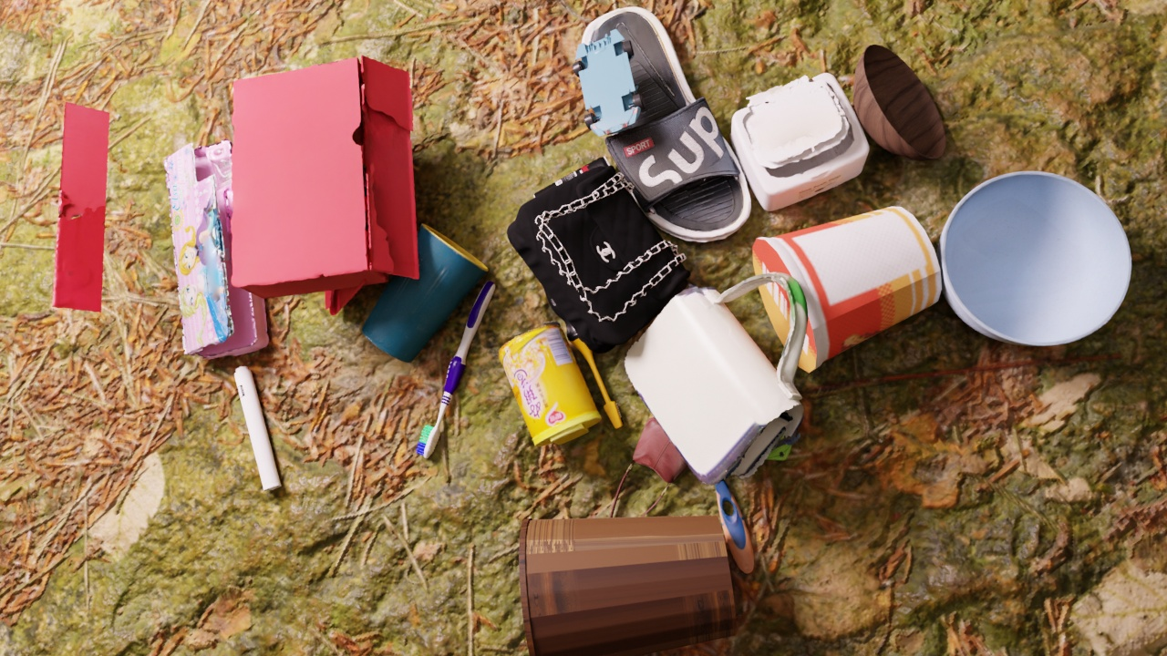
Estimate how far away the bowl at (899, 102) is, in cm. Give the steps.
Edge pixels: (859, 60), (937, 158)
Physical span ≈ 11.5 cm
Span in pixels = √((937 − 859)² + (158 − 60)²) = 125 px
Focal length ≈ 840 px
Depth = focal length × physical span ÷ span in pixels = 840 × 11.5 ÷ 125 = 77.3 cm
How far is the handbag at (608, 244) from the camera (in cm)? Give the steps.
Edge pixels: (541, 189), (647, 325)
Physical span ≈ 15.6 cm
Span in pixels = √((647 − 541)² + (325 − 189)²) = 172 px
Depth = focal length × physical span ÷ span in pixels = 840 × 15.6 ÷ 172 = 76.2 cm
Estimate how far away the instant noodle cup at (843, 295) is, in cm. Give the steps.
Edge pixels: (767, 313), (927, 234)
Physical span ≈ 15.6 cm
Span in pixels = √((927 − 767)² + (313 − 234)²) = 178 px
Depth = focal length × physical span ÷ span in pixels = 840 × 15.6 ÷ 178 = 73.6 cm
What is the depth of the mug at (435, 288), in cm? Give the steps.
Edge pixels: (457, 244), (387, 353)
Physical span ≈ 12.7 cm
Span in pixels = √((457 − 387)² + (353 − 244)²) = 130 px
Depth = focal length × physical span ÷ span in pixels = 840 × 12.7 ÷ 130 = 82.1 cm
